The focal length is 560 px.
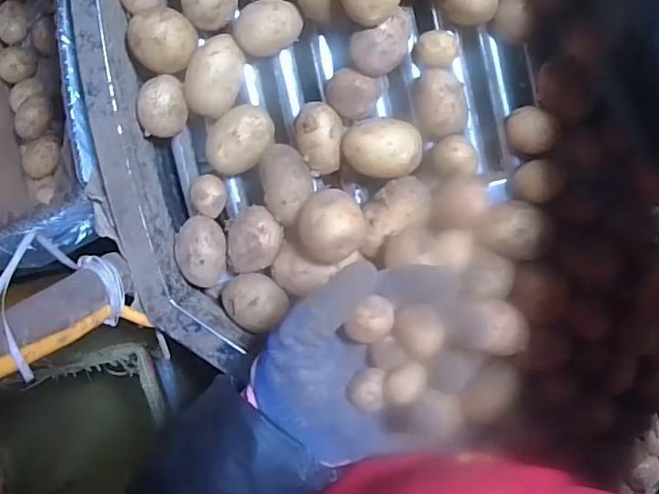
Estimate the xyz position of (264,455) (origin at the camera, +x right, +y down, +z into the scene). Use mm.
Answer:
(-41, 114, 298)

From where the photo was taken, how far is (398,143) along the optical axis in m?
0.36

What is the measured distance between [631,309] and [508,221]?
0.434 feet

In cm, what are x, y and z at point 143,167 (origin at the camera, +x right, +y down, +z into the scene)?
(-14.1, -5.7, 40.0)

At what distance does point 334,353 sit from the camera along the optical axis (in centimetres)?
31.7

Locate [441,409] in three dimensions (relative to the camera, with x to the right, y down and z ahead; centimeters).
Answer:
(8.6, 13.2, 43.5)

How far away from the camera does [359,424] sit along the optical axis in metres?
0.32

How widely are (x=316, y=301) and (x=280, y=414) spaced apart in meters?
0.07

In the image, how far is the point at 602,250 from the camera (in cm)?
37.6

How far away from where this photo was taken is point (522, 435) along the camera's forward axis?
42.6 cm

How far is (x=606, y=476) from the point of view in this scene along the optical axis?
1.434ft

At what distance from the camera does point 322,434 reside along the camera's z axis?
30.7 centimetres

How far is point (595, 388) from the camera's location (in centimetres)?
41.3

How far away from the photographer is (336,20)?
1.190 feet
